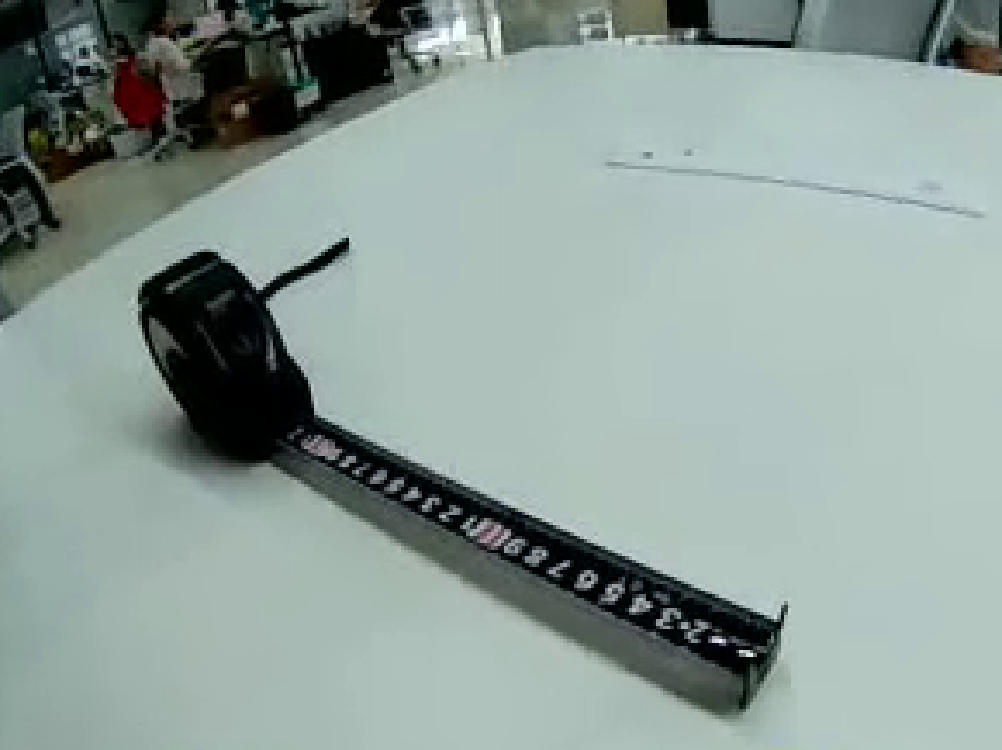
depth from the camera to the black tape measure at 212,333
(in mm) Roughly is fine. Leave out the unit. 295
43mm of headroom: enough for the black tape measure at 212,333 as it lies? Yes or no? No
